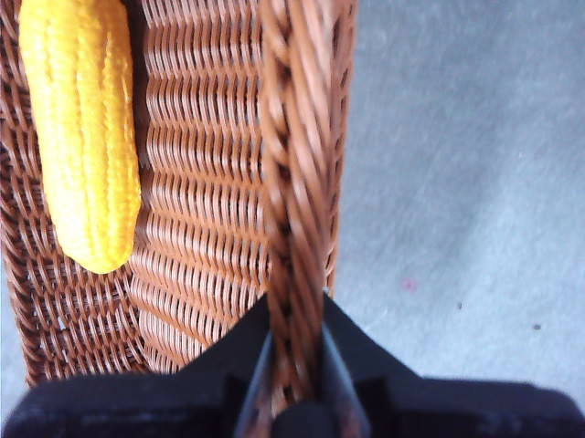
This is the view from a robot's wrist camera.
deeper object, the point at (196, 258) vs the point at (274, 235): The point at (196, 258)
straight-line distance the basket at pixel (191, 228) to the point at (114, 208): 4 cm
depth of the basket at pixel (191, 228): 20 cm
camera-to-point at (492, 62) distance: 28 cm
